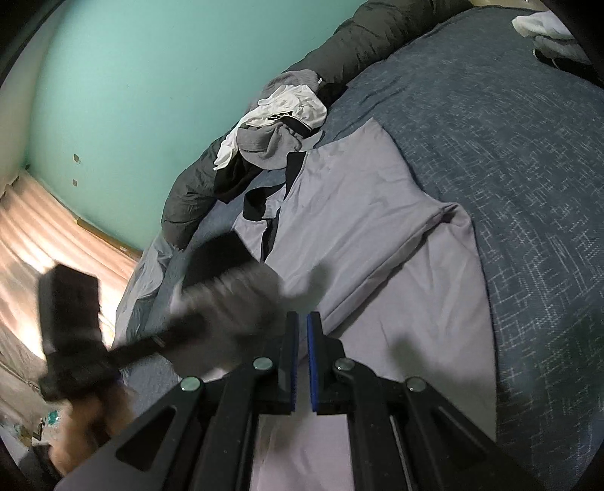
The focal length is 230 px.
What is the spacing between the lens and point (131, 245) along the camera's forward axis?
1666 mm

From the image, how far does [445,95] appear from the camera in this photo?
0.780 feet

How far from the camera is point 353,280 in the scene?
7.75 inches

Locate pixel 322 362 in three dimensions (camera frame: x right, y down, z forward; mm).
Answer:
(7, 39, 81)

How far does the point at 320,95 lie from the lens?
1.909 ft

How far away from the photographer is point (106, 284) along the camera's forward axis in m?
1.365

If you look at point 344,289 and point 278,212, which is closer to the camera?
point 344,289

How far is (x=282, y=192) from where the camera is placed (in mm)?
454

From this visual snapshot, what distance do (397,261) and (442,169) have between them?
4.59 inches

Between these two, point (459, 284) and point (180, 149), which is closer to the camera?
point (459, 284)

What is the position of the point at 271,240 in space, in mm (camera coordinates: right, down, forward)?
(-52, -31, 377)

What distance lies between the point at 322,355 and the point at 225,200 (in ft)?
2.599

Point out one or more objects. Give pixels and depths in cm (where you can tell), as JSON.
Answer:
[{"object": "sleeve", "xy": [241, 291], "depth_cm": 16.2}, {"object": "blue-grey bed cover", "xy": [510, 170]}]

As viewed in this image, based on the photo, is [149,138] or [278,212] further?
[149,138]

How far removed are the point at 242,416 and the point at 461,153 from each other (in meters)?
0.277

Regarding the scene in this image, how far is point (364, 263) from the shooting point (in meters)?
0.196

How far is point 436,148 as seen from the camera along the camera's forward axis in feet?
0.707

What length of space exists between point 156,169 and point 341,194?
1.413 meters
